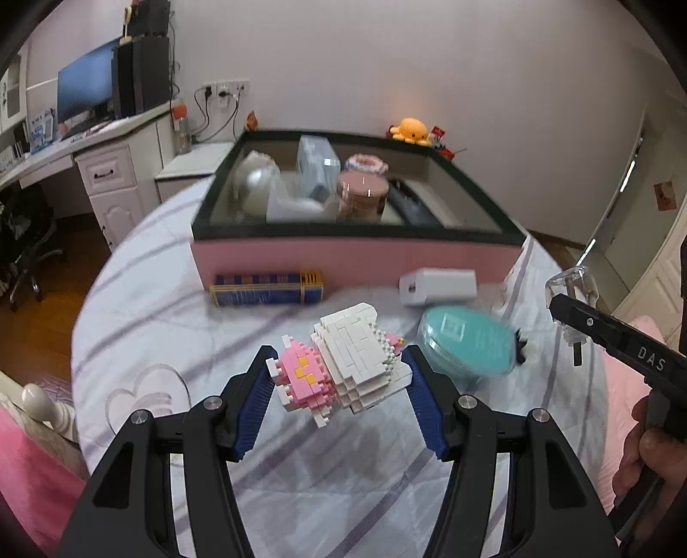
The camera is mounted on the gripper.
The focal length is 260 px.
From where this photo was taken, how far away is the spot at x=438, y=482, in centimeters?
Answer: Approx. 10.9 centimeters
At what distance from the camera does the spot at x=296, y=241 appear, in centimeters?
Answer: Approx. 16.8 centimeters
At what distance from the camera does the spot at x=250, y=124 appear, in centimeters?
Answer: Approx. 104.9 centimeters
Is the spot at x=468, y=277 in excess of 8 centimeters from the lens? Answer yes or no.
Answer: Yes
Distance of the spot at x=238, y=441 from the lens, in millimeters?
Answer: Approx. 64 millimeters
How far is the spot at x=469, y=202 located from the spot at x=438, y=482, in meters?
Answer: Approx. 0.291 meters
